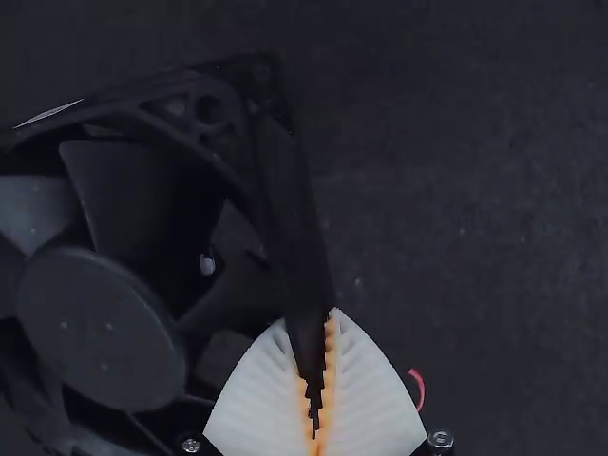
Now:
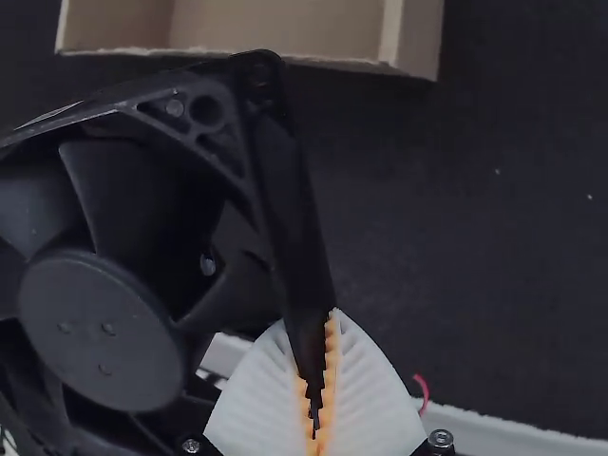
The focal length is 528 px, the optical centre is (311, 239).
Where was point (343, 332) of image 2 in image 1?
moved
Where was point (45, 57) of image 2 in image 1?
out of view
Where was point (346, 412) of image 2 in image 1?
moved
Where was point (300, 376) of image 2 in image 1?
moved
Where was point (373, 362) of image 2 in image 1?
moved
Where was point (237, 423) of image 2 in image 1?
moved
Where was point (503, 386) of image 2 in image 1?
out of view
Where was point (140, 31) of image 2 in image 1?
out of view
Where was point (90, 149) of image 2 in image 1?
on the gripper
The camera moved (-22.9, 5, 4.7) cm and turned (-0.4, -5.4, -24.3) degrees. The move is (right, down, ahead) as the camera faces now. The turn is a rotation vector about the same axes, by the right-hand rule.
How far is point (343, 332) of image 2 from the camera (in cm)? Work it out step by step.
Same point in image 1: it moved, so can't triangulate
Estimated depth ≈ 13.0 cm
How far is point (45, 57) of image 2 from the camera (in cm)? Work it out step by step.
Same point in image 1: out of view, so can't triangulate
Estimated depth ≈ 35.9 cm
